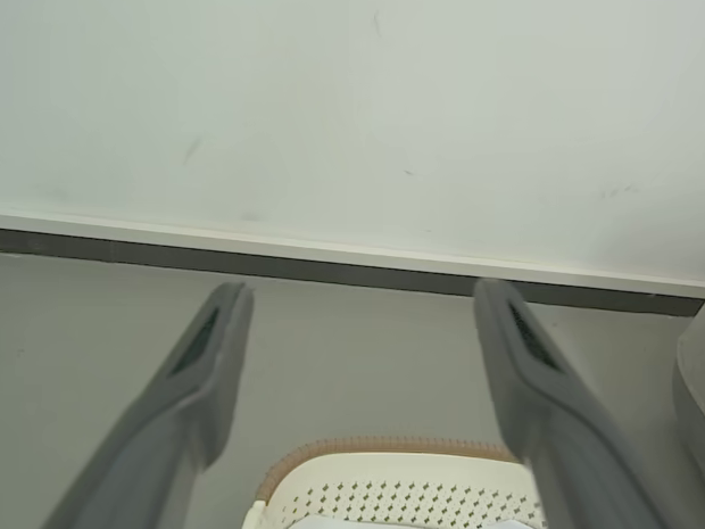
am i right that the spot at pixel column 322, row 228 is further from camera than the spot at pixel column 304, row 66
yes

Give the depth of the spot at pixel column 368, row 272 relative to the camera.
83.6cm

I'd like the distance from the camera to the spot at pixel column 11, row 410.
60.3cm

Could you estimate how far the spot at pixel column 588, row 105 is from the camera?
68.8cm

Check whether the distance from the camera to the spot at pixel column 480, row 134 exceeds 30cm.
yes

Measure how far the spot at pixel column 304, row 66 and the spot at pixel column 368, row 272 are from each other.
32.0cm

